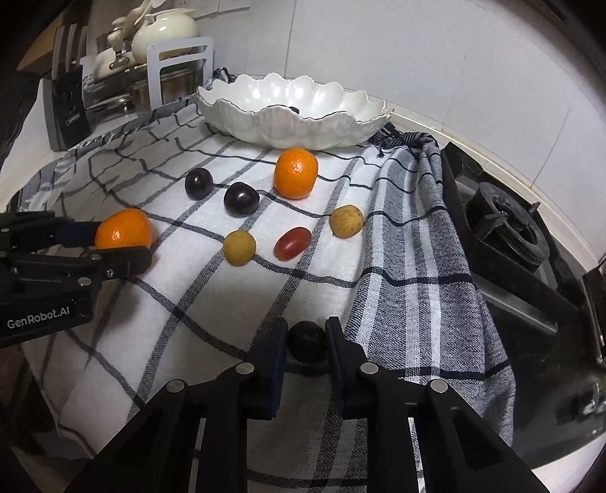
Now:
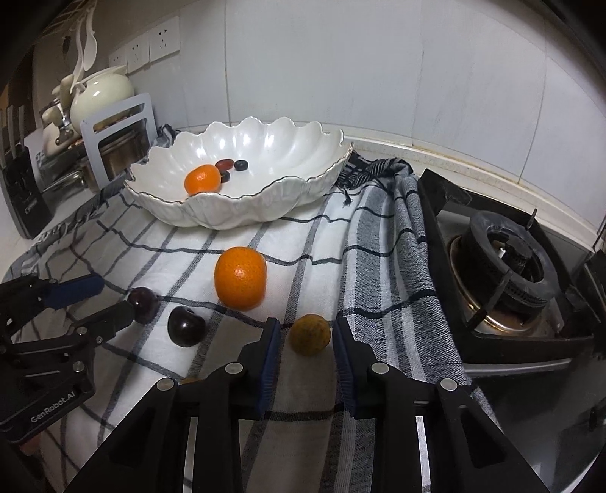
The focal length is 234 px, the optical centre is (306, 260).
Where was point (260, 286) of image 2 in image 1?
[310, 182]
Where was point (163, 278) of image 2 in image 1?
[217, 171]
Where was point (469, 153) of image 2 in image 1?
[490, 149]
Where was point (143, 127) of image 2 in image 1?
[200, 67]
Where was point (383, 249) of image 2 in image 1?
[406, 189]
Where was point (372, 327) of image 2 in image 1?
[394, 230]
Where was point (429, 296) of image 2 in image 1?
[442, 211]
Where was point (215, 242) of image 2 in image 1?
[268, 156]
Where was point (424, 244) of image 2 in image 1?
[441, 185]
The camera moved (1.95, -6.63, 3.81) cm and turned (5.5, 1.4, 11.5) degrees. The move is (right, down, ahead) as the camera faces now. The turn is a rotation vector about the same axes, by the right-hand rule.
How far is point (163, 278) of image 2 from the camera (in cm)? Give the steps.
Same point in image 1: (217, 171)
Lens distortion: too large to triangulate
Depth ≈ 18.7 cm
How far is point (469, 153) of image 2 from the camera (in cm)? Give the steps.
Same point in image 1: (490, 149)
Lens distortion: too large to triangulate
Depth ≈ 31.6 cm
